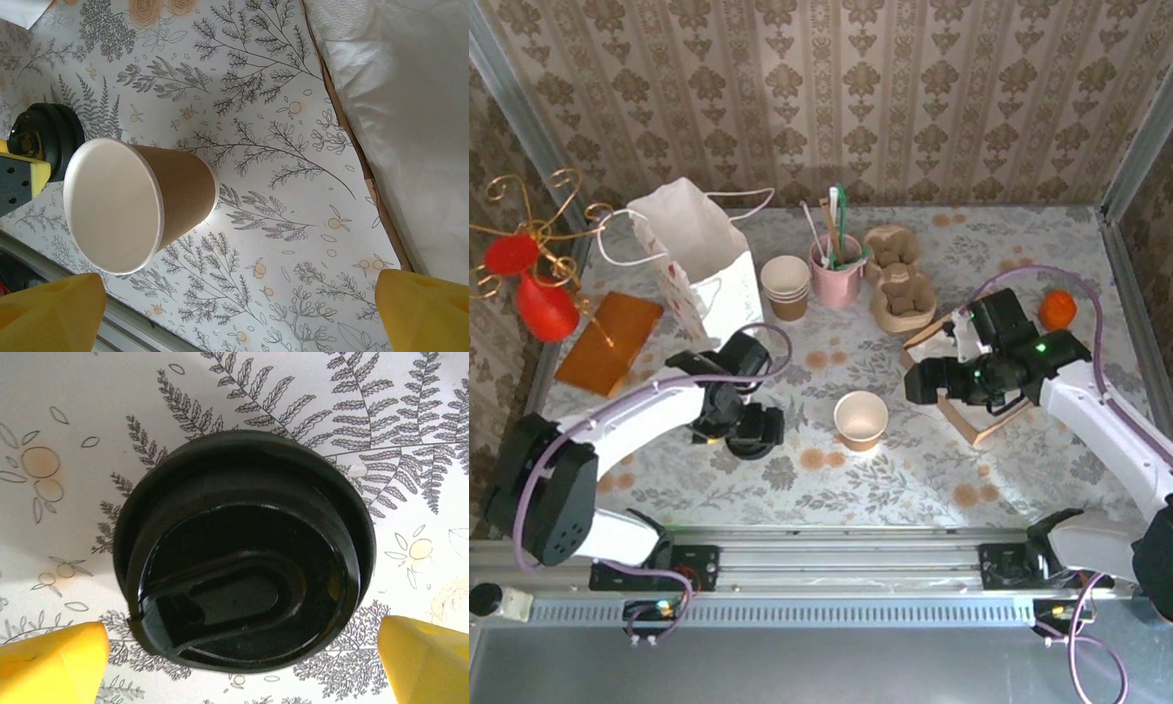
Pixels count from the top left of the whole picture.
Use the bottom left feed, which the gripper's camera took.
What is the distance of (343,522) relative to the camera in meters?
0.090

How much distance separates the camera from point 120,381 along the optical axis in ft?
0.306

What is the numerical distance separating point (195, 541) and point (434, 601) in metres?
0.125

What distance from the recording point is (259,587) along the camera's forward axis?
0.277 ft

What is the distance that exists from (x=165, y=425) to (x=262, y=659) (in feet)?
0.288

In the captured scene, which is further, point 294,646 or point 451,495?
point 451,495

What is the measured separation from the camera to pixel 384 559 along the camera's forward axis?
125mm

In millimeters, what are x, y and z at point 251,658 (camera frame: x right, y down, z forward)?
(5, 45, 97)

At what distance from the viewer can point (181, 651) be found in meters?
0.092

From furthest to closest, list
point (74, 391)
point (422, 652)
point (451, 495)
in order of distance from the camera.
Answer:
point (451, 495)
point (74, 391)
point (422, 652)

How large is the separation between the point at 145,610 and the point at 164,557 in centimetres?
1.7

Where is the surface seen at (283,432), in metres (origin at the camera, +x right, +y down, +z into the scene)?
(0.017, -0.035, 0.103)

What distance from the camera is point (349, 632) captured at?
139 mm

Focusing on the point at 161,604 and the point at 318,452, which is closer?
the point at 161,604

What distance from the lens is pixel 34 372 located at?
9.1cm

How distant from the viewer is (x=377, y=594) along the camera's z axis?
0.132m

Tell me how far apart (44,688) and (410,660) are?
93mm

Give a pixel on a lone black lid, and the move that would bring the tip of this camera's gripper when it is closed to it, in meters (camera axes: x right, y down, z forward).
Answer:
(242, 550), offset (0.000, -0.028, -0.014)
